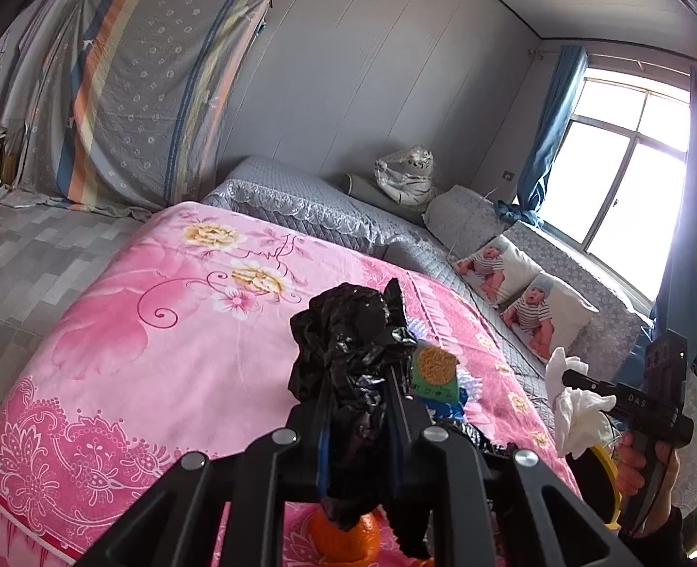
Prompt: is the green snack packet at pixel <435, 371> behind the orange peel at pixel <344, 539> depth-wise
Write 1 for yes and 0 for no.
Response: 1

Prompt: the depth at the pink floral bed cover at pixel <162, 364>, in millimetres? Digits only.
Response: 240

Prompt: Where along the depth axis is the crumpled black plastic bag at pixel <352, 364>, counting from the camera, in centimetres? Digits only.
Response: 11.9

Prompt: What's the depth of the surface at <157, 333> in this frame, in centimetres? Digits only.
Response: 26.8

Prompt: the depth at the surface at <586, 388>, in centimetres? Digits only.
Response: 22.3

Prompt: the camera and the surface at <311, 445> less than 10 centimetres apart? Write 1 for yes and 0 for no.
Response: 1

